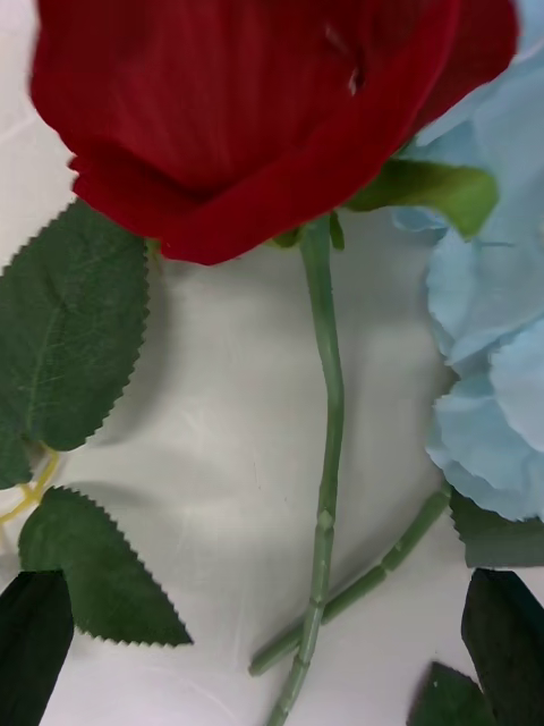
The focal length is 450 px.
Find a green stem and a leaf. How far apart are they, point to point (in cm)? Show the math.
Green stem: pixel (435, 505), depth ≈ 14.2 cm
Leaf: pixel (107, 585), depth ≈ 11.8 cm
Offset across the image ≈ 9.8 cm
Depth offset = 14.2 − 11.8 = 2.4 cm
Total distance = √(offset across the image² + depth offset²) = √(9.8² + 2.4²) = 10.1 cm
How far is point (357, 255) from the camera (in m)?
0.121
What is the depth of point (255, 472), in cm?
13.9
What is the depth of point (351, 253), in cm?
12.0
